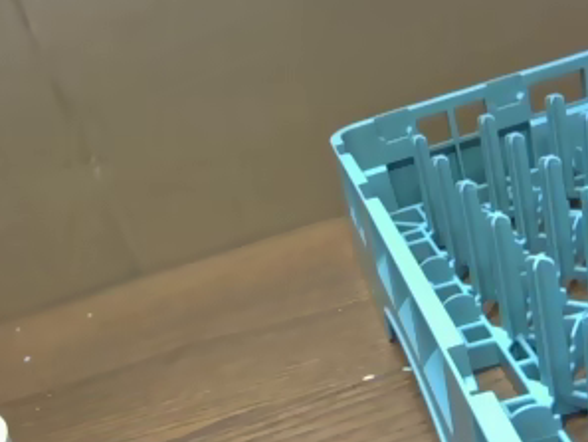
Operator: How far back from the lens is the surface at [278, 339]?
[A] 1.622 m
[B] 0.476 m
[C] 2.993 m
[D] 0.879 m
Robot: B
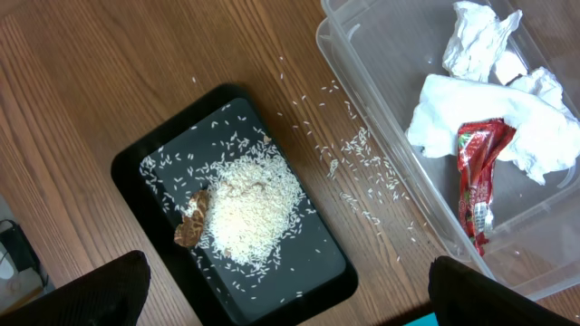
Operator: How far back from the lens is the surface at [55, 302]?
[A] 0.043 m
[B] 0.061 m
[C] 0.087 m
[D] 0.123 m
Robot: B
